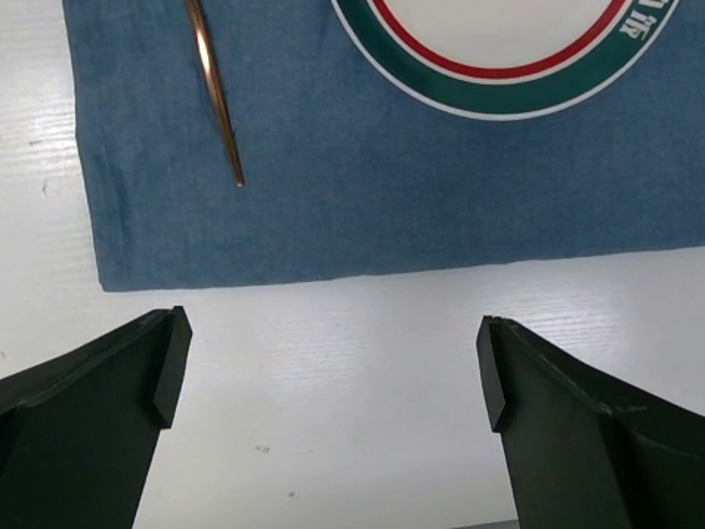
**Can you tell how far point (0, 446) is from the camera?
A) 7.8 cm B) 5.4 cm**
A) 7.8 cm

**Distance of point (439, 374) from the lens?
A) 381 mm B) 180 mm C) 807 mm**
A) 381 mm

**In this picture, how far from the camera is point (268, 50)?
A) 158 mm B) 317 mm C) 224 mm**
B) 317 mm

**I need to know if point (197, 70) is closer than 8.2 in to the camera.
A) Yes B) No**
B) No

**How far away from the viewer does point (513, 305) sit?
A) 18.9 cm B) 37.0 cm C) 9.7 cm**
B) 37.0 cm

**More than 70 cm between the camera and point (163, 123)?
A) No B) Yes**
A) No

